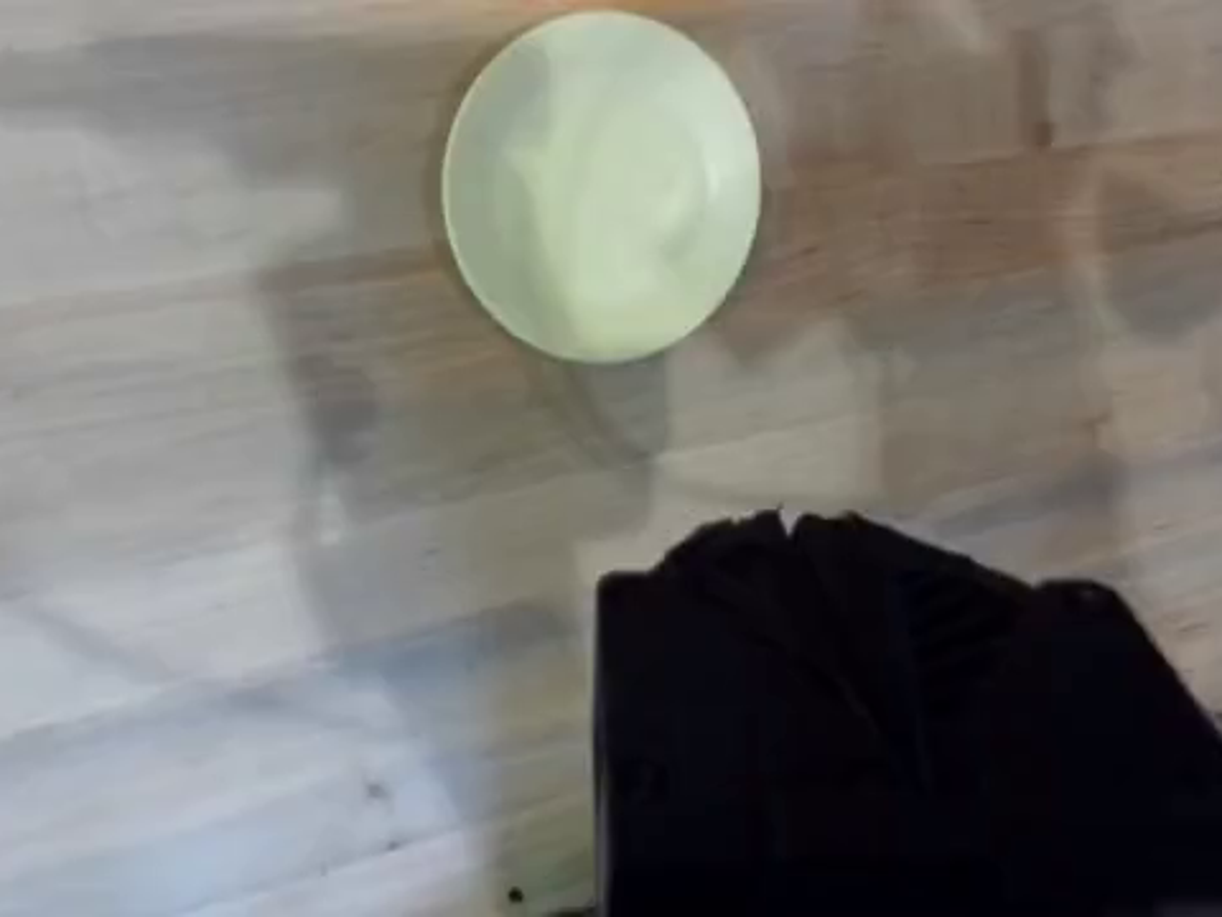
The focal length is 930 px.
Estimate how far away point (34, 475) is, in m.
0.298
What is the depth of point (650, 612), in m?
0.157
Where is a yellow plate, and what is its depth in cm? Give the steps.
Position in the image: (602, 143)
Edge pixels: (444, 187), (759, 187)
Size in pixels = 759 − 444 = 315 px
Real size ≈ 11.3 cm
Depth = focal length × real size ÷ size in pixels = 930 × 11.3 ÷ 315 = 33.4 cm
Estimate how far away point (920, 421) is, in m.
0.392
